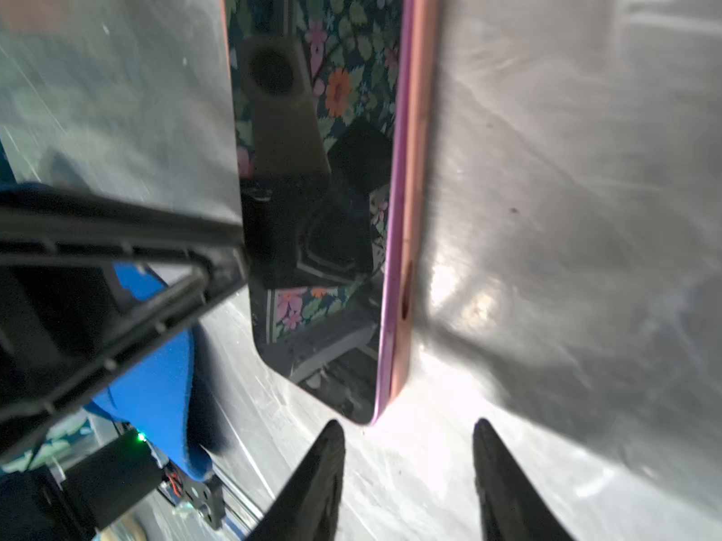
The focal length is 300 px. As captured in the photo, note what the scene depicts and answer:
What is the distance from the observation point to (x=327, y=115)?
89 mm

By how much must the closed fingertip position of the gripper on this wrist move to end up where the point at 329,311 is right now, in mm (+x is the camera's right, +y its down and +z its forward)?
(-23, -35, 14)

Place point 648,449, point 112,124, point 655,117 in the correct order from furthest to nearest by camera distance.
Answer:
point 112,124
point 648,449
point 655,117

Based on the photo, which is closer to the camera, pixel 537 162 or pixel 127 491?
pixel 537 162

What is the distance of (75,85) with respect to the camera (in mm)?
220

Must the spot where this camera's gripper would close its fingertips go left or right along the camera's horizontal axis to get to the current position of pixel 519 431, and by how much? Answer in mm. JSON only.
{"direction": "right", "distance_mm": 41}

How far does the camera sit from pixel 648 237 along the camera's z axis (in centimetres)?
6.1

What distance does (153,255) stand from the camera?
0.11 meters

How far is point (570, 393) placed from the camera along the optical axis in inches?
3.28

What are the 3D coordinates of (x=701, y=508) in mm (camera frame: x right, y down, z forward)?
(92, 61, 71)

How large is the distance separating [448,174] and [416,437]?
0.340 ft

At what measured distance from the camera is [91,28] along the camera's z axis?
0.18m

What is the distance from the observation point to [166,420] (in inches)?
8.91

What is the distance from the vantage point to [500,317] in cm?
9.0

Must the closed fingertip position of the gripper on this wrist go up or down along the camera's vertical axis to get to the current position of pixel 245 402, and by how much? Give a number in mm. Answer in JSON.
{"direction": "down", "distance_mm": 37}

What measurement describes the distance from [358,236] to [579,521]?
11.5 cm

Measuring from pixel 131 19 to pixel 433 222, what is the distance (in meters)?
0.18

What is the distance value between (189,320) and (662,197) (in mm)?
141

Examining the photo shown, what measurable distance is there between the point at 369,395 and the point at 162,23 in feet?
0.57

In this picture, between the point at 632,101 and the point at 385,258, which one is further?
the point at 385,258

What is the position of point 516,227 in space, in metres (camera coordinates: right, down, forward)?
(0.043, -0.011, 0.079)

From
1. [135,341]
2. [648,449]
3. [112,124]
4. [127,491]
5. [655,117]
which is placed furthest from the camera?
[127,491]

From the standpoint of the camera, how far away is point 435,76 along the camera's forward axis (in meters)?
0.08

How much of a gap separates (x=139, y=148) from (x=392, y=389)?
0.20 metres

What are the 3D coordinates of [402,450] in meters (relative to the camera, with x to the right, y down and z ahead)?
(0.020, 0.076, 0.138)

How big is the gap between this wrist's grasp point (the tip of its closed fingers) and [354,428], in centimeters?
6.8

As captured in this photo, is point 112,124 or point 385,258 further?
point 112,124
